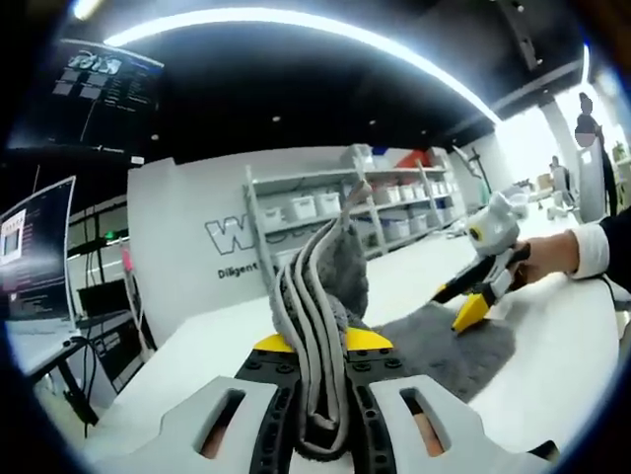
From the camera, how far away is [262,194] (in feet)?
8.770

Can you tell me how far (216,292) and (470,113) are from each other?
5959mm

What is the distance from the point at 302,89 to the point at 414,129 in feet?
8.870

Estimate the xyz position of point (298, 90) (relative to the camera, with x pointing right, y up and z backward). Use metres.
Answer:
(-0.264, 1.793, -2.128)

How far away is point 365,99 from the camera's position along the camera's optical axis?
8.372 feet

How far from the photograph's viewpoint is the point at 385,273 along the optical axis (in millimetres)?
794

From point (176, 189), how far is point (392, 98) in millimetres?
3474

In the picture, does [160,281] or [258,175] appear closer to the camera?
[160,281]

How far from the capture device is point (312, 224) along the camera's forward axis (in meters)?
3.100

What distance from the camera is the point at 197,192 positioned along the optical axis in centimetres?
247.0

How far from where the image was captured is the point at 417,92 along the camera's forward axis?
99.28 inches

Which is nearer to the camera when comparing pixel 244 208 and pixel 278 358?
pixel 278 358

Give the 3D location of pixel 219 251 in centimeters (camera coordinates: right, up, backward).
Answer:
(-130.8, -21.1, -249.7)

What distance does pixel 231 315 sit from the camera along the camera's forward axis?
718 millimetres

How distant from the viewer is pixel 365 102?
262.2 centimetres

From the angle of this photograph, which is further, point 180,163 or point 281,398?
point 180,163

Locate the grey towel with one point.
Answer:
[318,296]

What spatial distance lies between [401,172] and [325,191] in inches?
55.65
